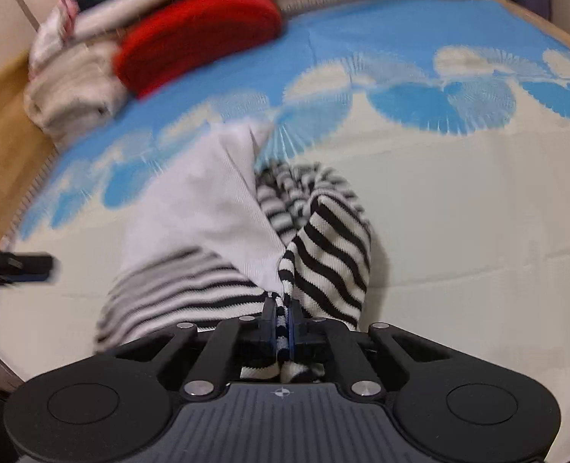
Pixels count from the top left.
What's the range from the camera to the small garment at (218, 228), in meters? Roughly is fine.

0.19 m.

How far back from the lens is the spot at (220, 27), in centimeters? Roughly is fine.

69 cm.

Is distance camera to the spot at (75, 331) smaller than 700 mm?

Yep.

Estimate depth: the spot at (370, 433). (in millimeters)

42 mm.

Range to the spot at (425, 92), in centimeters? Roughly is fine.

38 cm.

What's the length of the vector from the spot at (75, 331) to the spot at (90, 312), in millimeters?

48 mm.

